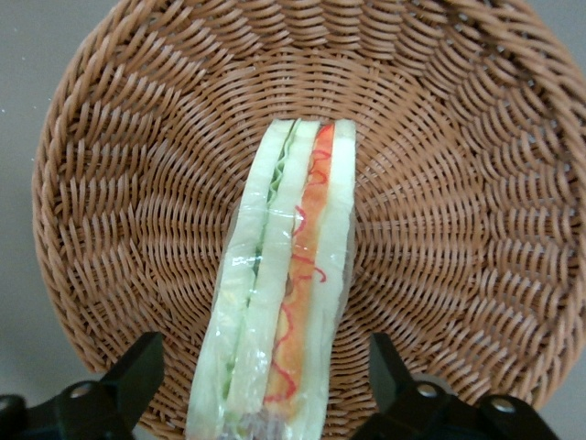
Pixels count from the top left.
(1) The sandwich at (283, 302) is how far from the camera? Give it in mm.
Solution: Roughly 135 millimetres.
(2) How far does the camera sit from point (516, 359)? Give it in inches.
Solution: 7 inches.
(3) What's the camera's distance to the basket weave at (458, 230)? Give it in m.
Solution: It's roughly 0.21 metres from the lens.
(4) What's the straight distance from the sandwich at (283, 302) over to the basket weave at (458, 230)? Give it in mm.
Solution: About 125 millimetres, straight-line.
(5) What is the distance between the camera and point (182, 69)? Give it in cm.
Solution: I'd say 20 centimetres.
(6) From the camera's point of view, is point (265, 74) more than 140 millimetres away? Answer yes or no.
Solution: yes
